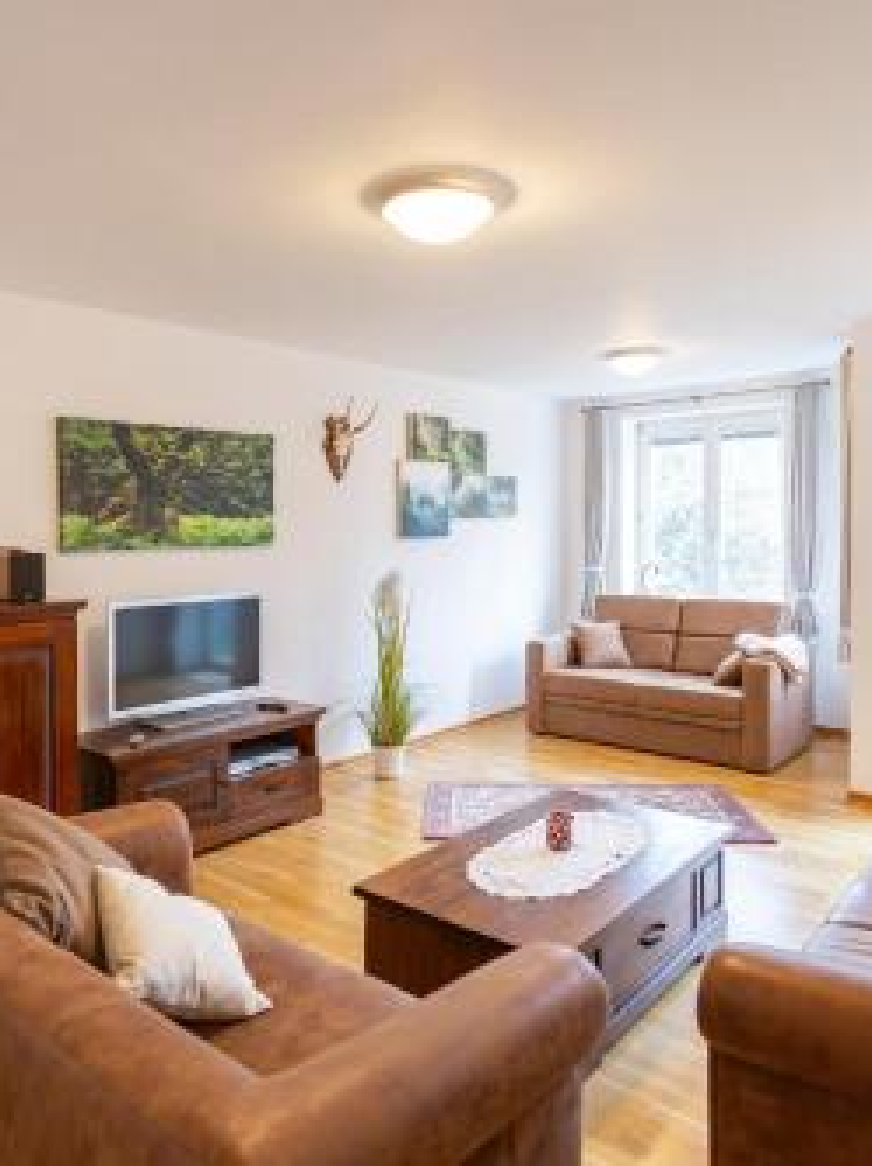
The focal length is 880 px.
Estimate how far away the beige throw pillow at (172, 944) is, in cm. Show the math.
Edge pixels: (98, 928), (271, 1001)
Physical span ~ 35.4 cm
Apparent span = sqrt((271 - 98)**2 + (1001 - 928)**2) = 188 px
Distance = focal length * physical span / apparent span = 880 * 35.4 / 188 = 165.7 cm
